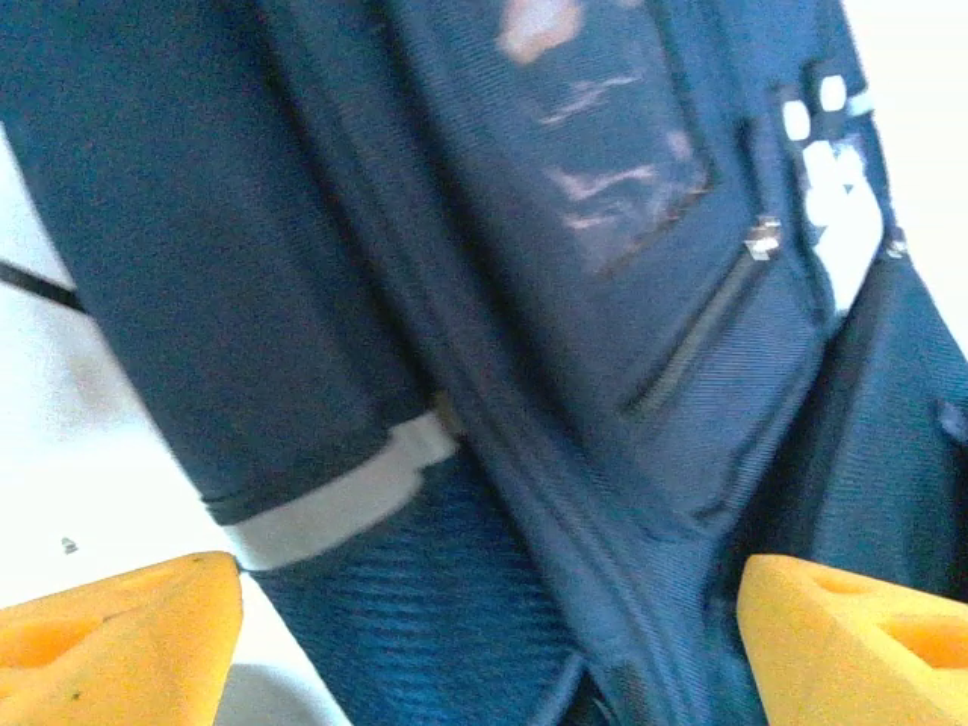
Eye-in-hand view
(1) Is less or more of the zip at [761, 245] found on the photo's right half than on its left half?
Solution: more
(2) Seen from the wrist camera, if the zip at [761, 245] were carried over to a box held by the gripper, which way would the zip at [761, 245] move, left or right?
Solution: left
